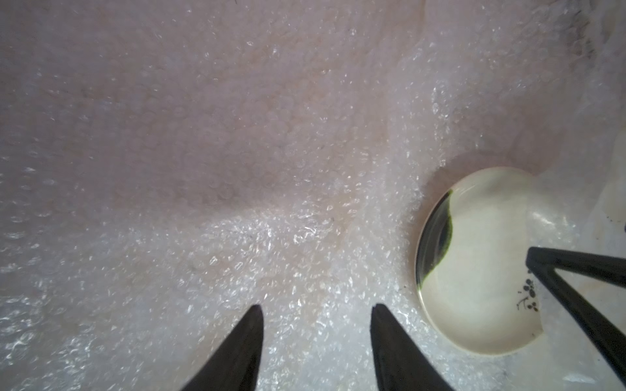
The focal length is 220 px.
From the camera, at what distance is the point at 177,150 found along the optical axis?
165mm

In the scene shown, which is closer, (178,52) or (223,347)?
(223,347)

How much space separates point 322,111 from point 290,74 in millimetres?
37

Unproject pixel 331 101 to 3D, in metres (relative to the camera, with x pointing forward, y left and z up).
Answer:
(0.178, -0.013, 0.070)

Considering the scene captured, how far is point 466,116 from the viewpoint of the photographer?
0.194 meters

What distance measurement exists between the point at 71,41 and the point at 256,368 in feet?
0.769

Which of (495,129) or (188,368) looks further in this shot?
(495,129)

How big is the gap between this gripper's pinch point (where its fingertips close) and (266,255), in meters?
0.089

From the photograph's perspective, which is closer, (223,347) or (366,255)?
(223,347)

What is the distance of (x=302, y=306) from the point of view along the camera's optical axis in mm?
180

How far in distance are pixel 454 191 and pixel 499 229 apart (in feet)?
0.190

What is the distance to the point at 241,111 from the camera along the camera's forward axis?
170mm

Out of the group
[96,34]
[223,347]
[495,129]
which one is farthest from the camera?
[495,129]

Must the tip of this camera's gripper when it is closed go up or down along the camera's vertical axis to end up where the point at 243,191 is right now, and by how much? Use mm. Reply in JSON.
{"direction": "up", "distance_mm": 52}

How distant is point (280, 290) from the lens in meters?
0.177

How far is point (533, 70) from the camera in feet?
0.661

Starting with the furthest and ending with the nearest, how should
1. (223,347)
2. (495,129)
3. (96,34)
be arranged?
(495,129) > (96,34) > (223,347)

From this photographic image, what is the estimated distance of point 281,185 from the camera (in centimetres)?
17.5

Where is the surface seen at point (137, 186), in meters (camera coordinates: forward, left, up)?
(0.162, 0.132, 0.005)

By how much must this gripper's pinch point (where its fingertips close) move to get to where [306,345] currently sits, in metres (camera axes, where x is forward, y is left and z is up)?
(0.086, 0.007, -0.068)

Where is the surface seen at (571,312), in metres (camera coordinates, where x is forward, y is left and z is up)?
(0.129, -0.150, -0.066)

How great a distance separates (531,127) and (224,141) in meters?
0.273

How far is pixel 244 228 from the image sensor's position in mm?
172

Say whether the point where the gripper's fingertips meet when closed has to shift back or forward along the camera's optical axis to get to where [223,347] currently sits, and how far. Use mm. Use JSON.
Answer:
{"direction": "back", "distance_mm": 25}

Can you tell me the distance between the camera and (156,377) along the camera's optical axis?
167mm

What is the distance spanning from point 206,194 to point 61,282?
117 mm

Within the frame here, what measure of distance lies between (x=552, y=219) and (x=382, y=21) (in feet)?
0.763
